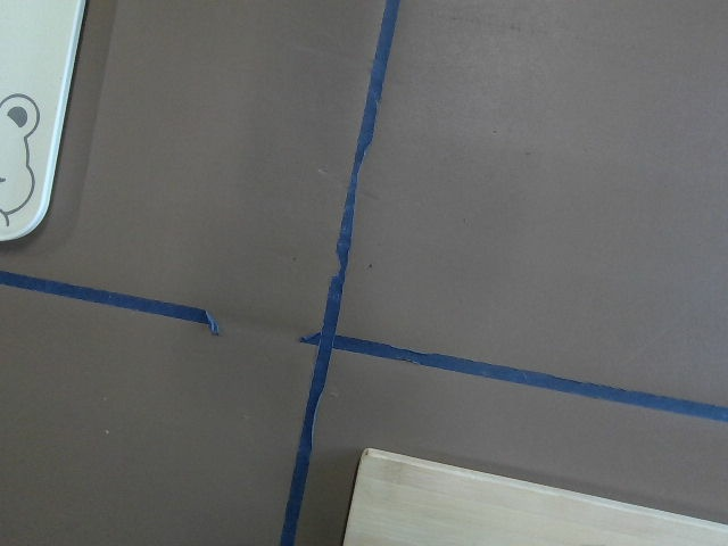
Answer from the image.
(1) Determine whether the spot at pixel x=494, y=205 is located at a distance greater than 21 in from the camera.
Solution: No
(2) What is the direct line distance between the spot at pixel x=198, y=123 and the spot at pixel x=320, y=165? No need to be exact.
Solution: 4 in
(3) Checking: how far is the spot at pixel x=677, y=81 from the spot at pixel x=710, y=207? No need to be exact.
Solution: 4 in
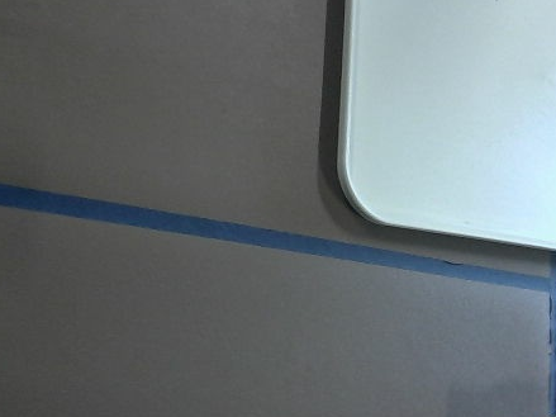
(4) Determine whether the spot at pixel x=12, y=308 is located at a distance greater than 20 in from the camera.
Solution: No
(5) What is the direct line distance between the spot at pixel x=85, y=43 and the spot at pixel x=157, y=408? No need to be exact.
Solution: 7 in
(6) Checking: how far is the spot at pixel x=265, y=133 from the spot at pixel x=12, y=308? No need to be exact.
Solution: 6 in
